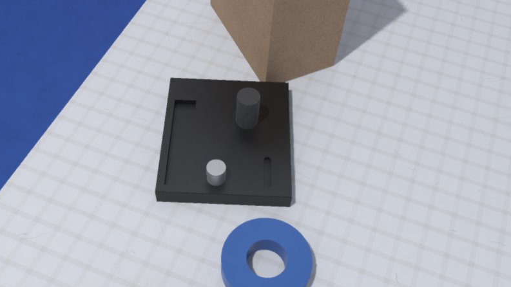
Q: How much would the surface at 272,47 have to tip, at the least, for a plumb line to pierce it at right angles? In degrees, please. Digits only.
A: 90
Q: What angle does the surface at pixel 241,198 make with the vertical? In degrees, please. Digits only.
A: 1
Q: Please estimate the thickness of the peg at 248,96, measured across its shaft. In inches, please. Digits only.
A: 0.8
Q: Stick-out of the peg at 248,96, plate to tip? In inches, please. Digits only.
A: 1.3
